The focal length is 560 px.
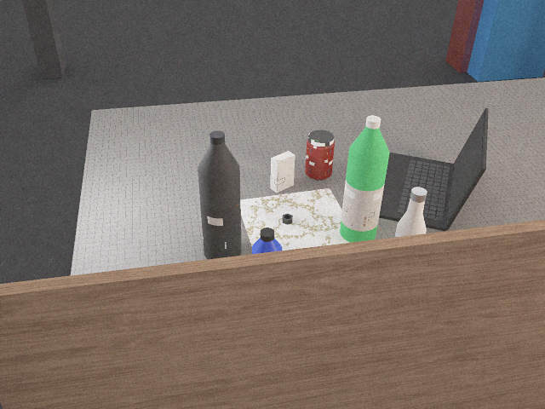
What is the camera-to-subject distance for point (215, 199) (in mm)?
1166

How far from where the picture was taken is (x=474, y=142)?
1443 mm

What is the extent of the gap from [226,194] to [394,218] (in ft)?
1.546

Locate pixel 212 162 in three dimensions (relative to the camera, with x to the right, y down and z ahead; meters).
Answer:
(-0.121, -0.085, 1.131)

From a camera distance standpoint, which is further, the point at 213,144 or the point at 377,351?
the point at 213,144

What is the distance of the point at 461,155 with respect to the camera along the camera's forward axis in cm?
155.0

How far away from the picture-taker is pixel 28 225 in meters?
2.504

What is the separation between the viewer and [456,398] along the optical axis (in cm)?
96.9

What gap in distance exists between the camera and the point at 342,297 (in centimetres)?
75.7

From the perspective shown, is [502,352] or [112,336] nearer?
[112,336]

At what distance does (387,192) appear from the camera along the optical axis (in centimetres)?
148.8

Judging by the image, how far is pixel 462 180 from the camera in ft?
4.590

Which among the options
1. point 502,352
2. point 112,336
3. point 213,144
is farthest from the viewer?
point 213,144

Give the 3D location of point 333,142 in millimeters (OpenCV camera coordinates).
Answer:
(164, -166, 1508)

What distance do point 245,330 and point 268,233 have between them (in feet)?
1.295

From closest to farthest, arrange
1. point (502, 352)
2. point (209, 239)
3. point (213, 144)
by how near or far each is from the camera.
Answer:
point (502, 352)
point (213, 144)
point (209, 239)

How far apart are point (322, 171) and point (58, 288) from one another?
976mm

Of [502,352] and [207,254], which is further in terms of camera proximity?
[207,254]

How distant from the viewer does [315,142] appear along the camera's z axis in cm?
148.2

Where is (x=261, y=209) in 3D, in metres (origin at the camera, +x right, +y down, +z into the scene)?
(-0.030, 0.012, 1.439)

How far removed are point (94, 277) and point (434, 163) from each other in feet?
3.869

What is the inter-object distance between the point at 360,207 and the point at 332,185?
0.271 metres

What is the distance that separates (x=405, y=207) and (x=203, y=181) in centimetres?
56.5
